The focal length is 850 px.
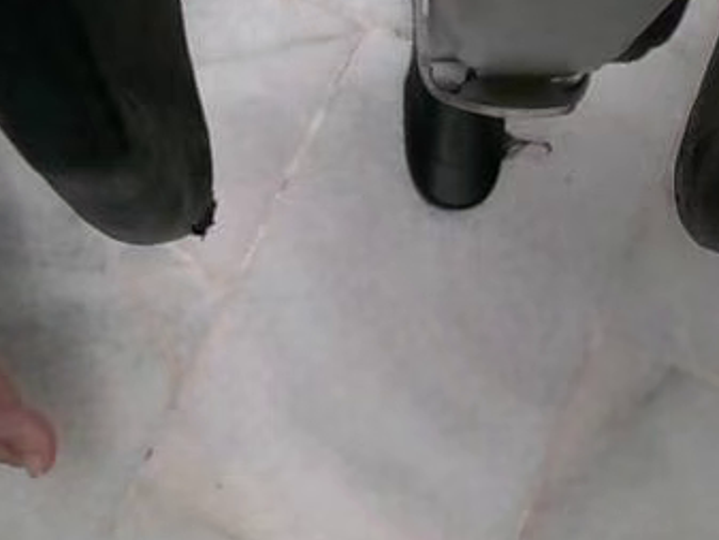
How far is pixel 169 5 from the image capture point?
0.323 ft

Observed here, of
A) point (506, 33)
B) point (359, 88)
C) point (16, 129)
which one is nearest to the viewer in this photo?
point (16, 129)

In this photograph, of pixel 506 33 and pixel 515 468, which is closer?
pixel 506 33

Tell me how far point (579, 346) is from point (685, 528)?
0.162 m

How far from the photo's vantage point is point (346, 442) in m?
0.623

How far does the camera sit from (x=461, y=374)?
62.2cm

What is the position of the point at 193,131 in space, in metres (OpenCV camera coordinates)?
(-0.021, -0.018, 0.112)

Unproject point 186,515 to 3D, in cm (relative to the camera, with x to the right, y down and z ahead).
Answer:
(-12.4, 17.8, 62.4)

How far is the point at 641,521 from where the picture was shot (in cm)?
62.4

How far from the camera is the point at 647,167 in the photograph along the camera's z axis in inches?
24.22

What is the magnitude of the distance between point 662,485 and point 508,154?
0.901 feet

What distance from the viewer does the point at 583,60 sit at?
0.267 metres

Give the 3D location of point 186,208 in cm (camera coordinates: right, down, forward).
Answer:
(-2.3, -0.8, 11.8)

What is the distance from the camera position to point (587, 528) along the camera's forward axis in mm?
625

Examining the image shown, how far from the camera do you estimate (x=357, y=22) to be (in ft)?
2.008

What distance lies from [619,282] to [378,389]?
195 millimetres

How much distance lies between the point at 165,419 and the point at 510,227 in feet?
0.936

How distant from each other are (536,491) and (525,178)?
23.4 cm

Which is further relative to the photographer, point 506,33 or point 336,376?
point 336,376

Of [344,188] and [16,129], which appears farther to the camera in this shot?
[344,188]

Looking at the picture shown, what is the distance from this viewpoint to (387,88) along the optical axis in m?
0.614

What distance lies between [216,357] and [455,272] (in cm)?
18.3

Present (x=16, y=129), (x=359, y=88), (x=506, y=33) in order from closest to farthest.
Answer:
(x=16, y=129) < (x=506, y=33) < (x=359, y=88)
